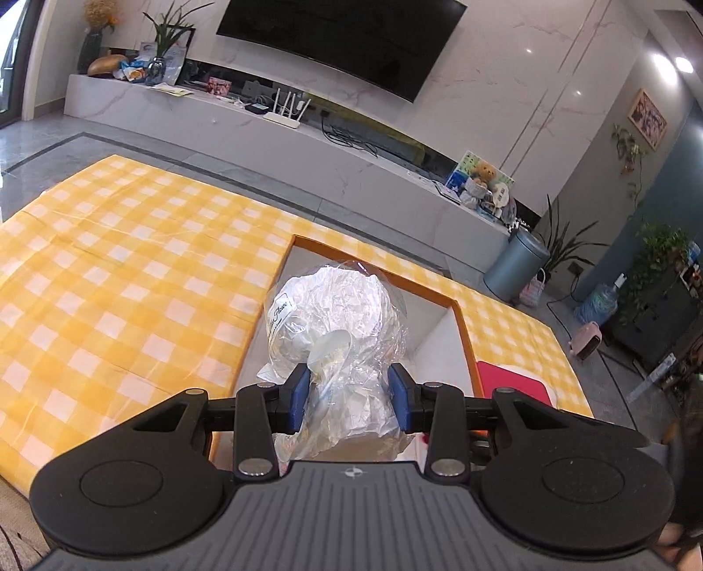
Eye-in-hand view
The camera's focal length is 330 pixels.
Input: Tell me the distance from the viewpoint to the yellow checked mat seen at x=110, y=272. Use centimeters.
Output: Somewhere near 31.5 centimeters.
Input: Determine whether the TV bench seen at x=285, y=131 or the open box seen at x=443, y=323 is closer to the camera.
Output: The open box is in front.
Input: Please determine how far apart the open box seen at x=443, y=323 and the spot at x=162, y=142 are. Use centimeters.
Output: About 180.5 centimeters, straight-line.
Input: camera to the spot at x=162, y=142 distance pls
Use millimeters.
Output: The spot at x=162, y=142 sits about 1457 millimeters away.
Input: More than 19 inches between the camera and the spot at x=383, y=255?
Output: Yes
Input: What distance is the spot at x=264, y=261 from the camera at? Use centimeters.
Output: It's about 46.0 centimeters away.
